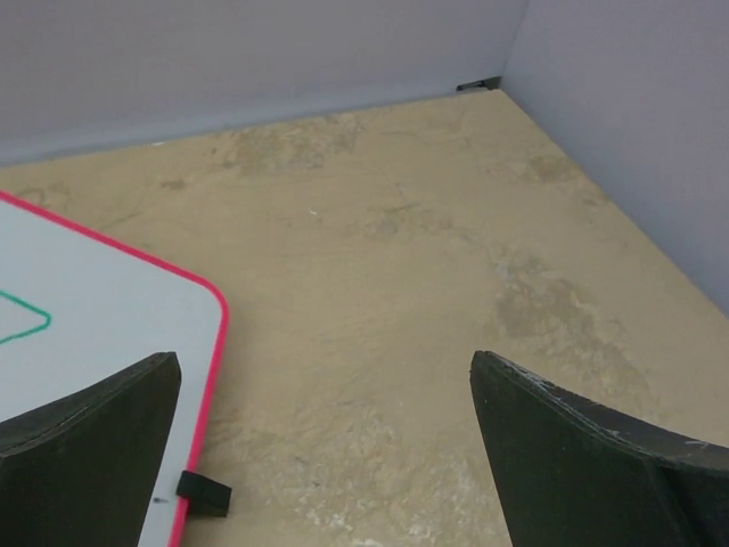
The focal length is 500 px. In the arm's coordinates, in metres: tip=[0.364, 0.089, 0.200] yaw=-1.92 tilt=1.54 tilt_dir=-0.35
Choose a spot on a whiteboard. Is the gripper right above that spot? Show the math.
Whiteboard: at (0, 307)
Spot straight below the gripper: (325, 534)
Gap right in the picture ≈ -0.171 m
Gap up in the picture ≈ 0.080 m
Picture right, in the arm's axes = (cos(yaw), sin(yaw)) = (cos(-1.92), sin(-1.92)) = (-0.342, -0.940)
Picture up, in the arm's axes = (-sin(yaw), cos(yaw)) = (0.940, -0.342)
Move = gap right × picture right + gap up × picture up = -0.171 × (-0.342, -0.940) + 0.080 × (0.940, -0.342) = (0.134, 0.133) m
Goal = tip + move = (0.364, 0.089) + (0.134, 0.133) = (0.498, 0.222) m
Length of the move = √(0.134² + 0.133²) = 0.189 m
Lined up (within 0.02 m)? 0.189 ≥ 0.02, so no
